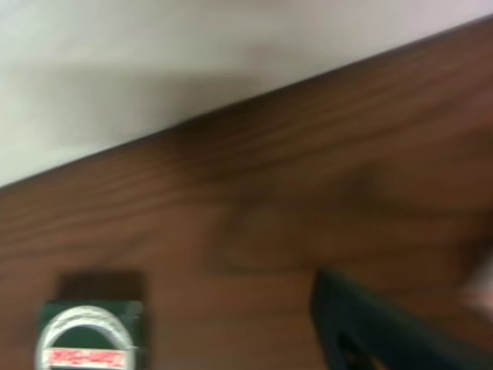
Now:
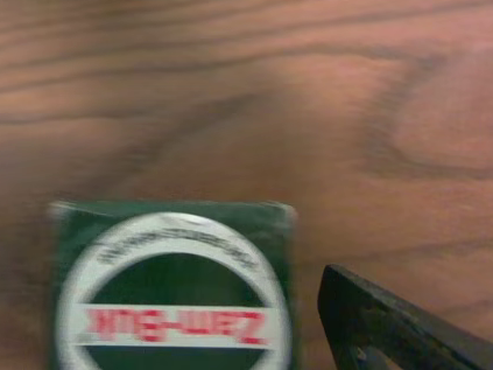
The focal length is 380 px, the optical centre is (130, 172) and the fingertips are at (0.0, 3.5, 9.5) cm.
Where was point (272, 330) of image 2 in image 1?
[127, 361]
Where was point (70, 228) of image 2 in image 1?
[45, 312]
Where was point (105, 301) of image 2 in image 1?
[57, 346]
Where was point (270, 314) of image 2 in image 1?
[127, 353]
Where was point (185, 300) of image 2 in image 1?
[90, 346]
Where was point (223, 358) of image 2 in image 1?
out of view
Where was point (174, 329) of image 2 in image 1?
[85, 359]
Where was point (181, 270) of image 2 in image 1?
[89, 333]
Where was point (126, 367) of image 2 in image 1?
out of view
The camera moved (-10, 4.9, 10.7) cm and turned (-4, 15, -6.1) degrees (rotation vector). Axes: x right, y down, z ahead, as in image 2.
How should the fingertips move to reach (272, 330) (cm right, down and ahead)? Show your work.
In image 1: (127, 361)
Lens distortion: small
With the camera's turn undone = (127, 361) rotated by (4, -15, 6.1) degrees = (8, 330)
Disparity in x = 8 - 272 = -264 px
Pixels from centre = 8 - 130 = -122 px
Depth = (focal length * move right - pixels from centre * move ahead) / disparity = (380 * (-10) - (-122) * 10.7) / (-264) = (-3800 - (-1305.4)) / (-264) = -2494.6 / (-264) = 9.4 cm
Right of the camera = (x - centre x) * depth / focal length = (272 - 130) * 9.4 / 380 = 3.5 cm
Down from the camera = (y - centre y) * depth / focal length = (330 - 172) * 9.4 / 380 = 3.9 cm
Offset = (right, down, depth) - fingertips = (3.5, 3.9, 9.4) - (0.0, 3.5, 9.5) = (3.5, 0.4, -0.1) cm
Would closing now pinch that exact spot? maybe
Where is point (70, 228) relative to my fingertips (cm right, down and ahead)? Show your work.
In image 1: (45, 312)
Lens distortion: small
With the camera's turn undone = (45, 312) rotated by (4, -15, 6.1) degrees = (-80, 279)
Disparity in x = -80 - 70 = -150 px
Pixels from centre = -80 - 130 = -210 px
Depth = (focal length * move right - pixels from centre * move ahead) / disparity = (380 * (-10) - (-210) * 10.7) / (-150) = (-3800 - (-2247)) / (-150) = -1553 / (-150) = 10.4 cm
Right of the camera = (x - centre x) * depth / focal length = (70 - 130) * 10.4 / 380 = -1.6 cm
Down from the camera = (y - centre y) * depth / focal length = (228 - 172) * 10.4 / 380 = 1.5 cm
Offset = (right, down, depth) - fingertips = (-1.6, 1.5, 10.4) - (0.0, 3.5, 9.5) = (-1.6, -2.0, 0.9) cm
Would closing now pinch that exact spot? no
